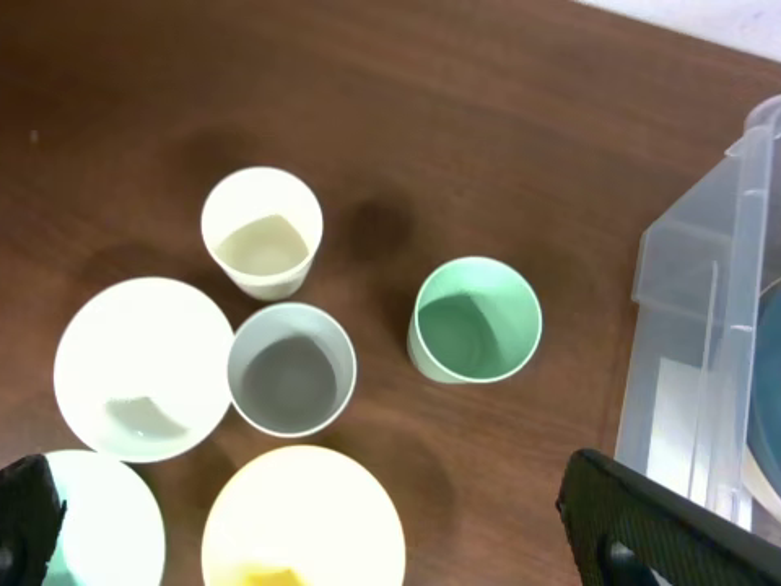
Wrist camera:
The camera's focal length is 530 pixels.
How far forward is the white plate near [142, 391], measured from the fingertips along where the gripper points?
A. 24.5 cm
B. 52.0 cm
A

What's the distance between the gripper's fingertips and the grey cup near [293, 360]?
A. 47.1 cm
B. 18.2 cm
C. 75.8 cm
D. 29.2 cm
D

How much space is there between your fingertips and the container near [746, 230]?
A. 9.1 cm
B. 30.8 cm
C. 4.9 cm
D. 16.7 cm
B

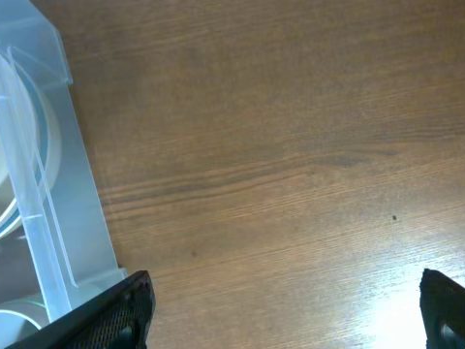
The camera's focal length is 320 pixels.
How far forward is the container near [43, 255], measured from the fingertips along where the gripper points?
A. 3.2 cm
B. 9.7 cm
C. 5.6 cm
B

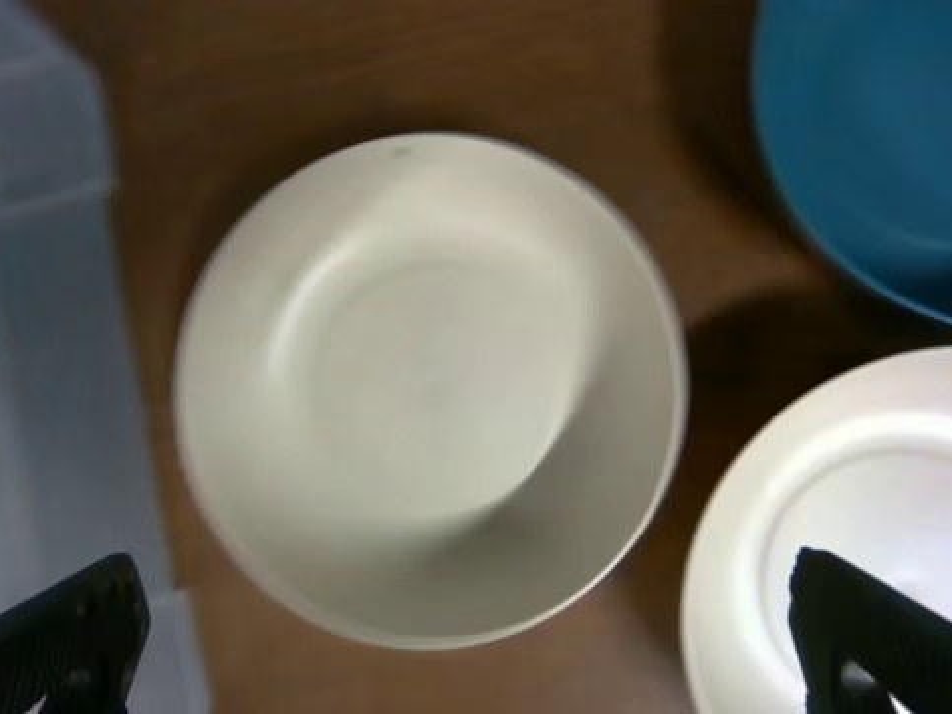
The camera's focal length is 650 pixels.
How far forward is the blue bowl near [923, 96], measured from the fingertips along where the gripper points?
A. 22.7 cm
B. 34.6 cm
C. 14.9 cm
A

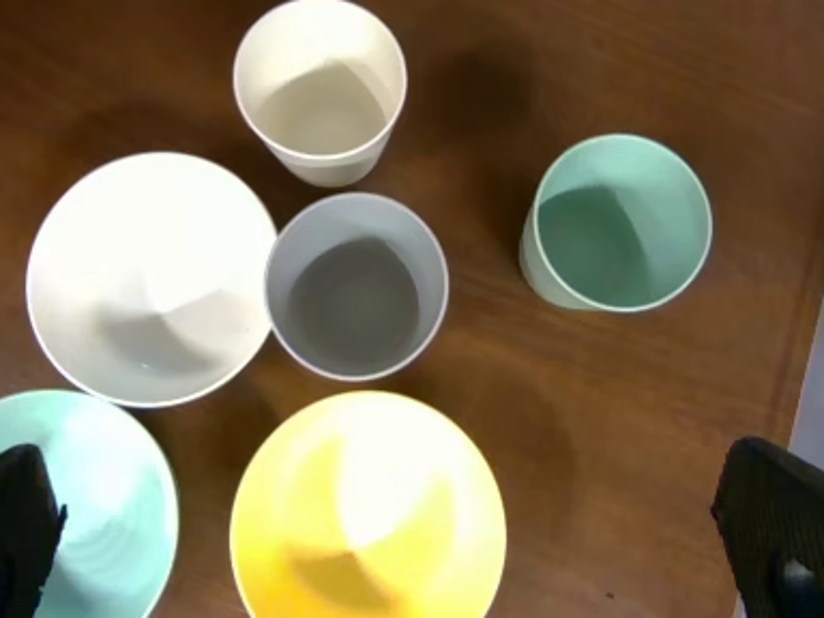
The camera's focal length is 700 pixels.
How far forward is the grey cup near [357, 282], measured from the fingertips along where the gripper points?
A. 13.1 cm
B. 24.9 cm
B

